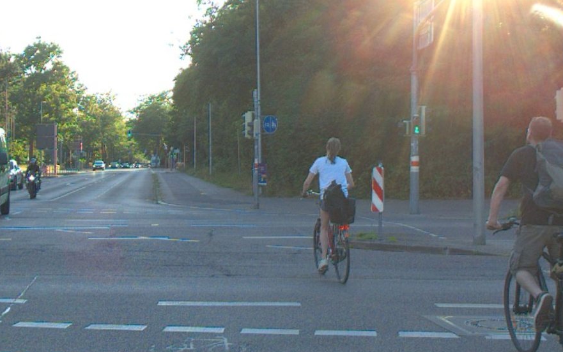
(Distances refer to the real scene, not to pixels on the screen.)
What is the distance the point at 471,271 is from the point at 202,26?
3813 cm

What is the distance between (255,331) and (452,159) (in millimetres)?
29840

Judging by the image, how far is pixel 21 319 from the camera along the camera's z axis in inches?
390

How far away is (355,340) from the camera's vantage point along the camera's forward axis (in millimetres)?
9005

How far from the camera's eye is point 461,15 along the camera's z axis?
37.5 metres

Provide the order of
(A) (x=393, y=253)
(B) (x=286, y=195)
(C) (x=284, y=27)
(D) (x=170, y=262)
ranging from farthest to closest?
1. (C) (x=284, y=27)
2. (B) (x=286, y=195)
3. (A) (x=393, y=253)
4. (D) (x=170, y=262)

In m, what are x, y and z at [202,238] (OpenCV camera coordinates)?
(-1.53, 1.14, 19.84)

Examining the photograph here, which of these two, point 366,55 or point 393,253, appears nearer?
point 393,253

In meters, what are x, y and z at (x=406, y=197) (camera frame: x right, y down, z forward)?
(4.58, 0.74, 38.50)

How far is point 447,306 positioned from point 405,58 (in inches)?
1152

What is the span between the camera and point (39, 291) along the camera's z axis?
469 inches

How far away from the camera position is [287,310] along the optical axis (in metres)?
10.7

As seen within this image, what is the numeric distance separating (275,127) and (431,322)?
2604 centimetres

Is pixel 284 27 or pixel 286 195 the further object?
pixel 284 27

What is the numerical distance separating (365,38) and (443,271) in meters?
24.4

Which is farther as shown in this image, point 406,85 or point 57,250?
point 406,85

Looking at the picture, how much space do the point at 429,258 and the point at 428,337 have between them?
7381 mm

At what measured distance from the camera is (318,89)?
4119cm

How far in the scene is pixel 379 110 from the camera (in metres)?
43.2

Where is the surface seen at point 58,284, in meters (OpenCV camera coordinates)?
(-2.77, 1.29, 12.70)

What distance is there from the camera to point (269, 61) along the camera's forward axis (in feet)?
158

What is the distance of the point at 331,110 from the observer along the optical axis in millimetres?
40719

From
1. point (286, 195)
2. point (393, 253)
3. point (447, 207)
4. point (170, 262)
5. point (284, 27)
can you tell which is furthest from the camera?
point (284, 27)
